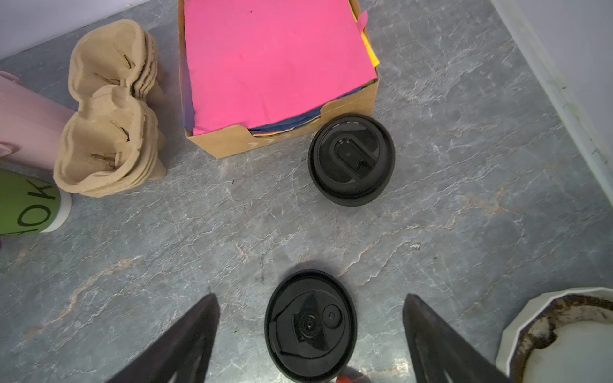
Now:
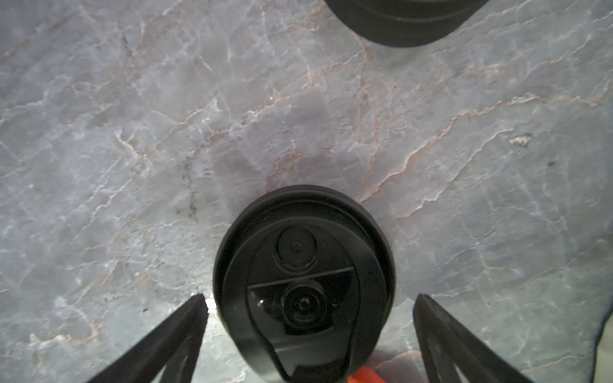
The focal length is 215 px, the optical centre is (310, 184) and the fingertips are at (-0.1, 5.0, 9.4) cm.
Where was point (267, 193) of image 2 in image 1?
[295, 272]
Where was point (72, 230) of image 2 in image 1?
[211, 287]
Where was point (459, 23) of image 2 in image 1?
[376, 196]
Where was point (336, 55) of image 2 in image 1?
[325, 210]
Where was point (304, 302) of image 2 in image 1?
[309, 324]
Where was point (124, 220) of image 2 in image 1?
[233, 282]
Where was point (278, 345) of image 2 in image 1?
[297, 346]
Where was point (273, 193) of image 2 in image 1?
[297, 272]
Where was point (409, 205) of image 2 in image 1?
[363, 278]
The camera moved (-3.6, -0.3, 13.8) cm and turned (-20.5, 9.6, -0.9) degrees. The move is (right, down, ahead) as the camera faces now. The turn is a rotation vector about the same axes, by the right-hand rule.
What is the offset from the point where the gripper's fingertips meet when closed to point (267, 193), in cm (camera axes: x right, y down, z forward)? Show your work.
In image 1: (295, 272)
Lens distortion: small
Corrected for the turn = (295, 272) rotated by (20.5, -9.6, 0.9) degrees = (259, 191)
Parallax in x = 259 − 267 = -8 px, too small to triangulate
Depth by eye ≈ 10.6 cm
Right of the camera = (x − centre x) × depth / focal length = (267 − 310) × 10.6 / 215 = -2.1 cm
Down from the camera = (y − centre y) × depth / focal length = (193 − 184) × 10.6 / 215 = 0.4 cm
Offset = (right, down, depth) − fingertips = (-2.1, 0.4, 10.6) − (-0.1, 5.0, 9.4) = (-2.0, -4.6, 1.2) cm
Between the fingers? no
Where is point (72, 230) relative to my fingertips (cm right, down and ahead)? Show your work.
In image 1: (211, 287)
Lens distortion: small
Corrected for the turn = (211, 287) rotated by (20.5, -9.6, 0.9) degrees = (175, 206)
Parallax in x = 175 − 72 = 103 px
Pixels from centre = 175 − 310 = -135 px
Depth = (focal length × move right − pixels from centre × move ahead) / parallax = (215 × (-3.6) − (-135) × 13.8) / 103 = (-774 − (-1863)) / 103 = 1089 / 103 = 10.6 cm
Right of the camera = (x − centre x) × depth / focal length = (72 − 310) × 10.6 / 215 = -11.7 cm
Down from the camera = (y − centre y) × depth / focal length = (230 − 184) × 10.6 / 215 = 2.3 cm
Offset = (right, down, depth) − fingertips = (-11.7, 2.3, 10.6) − (-0.1, 5.0, 9.4) = (-11.6, -2.7, 1.2) cm
Between the fingers? no
